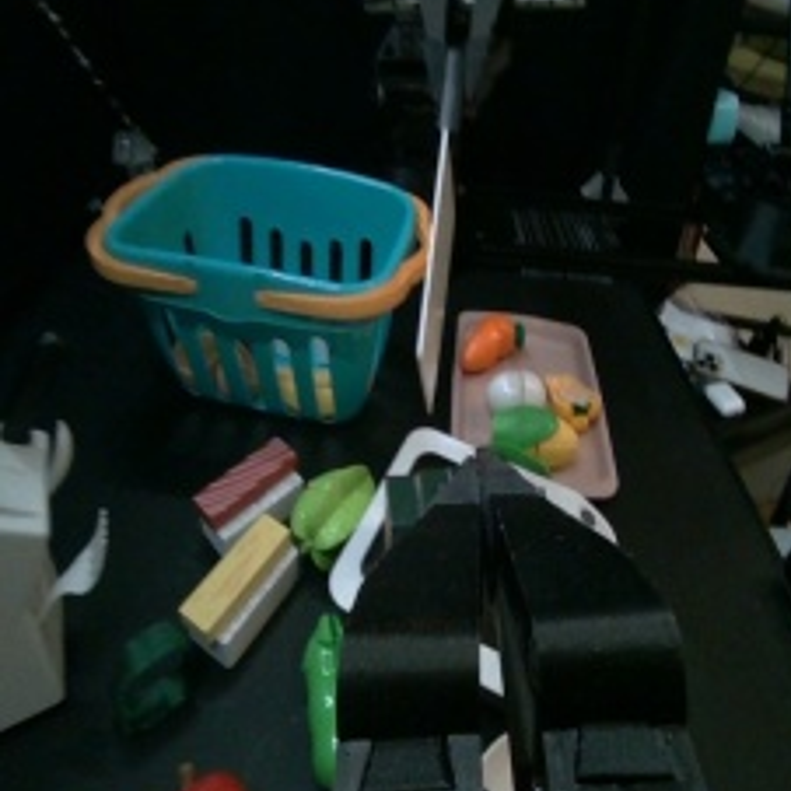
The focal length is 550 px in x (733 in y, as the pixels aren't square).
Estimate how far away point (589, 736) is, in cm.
7.1
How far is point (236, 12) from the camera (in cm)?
75.0
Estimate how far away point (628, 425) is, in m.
0.55
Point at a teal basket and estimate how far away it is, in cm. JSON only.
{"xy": [264, 285], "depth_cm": 39.0}
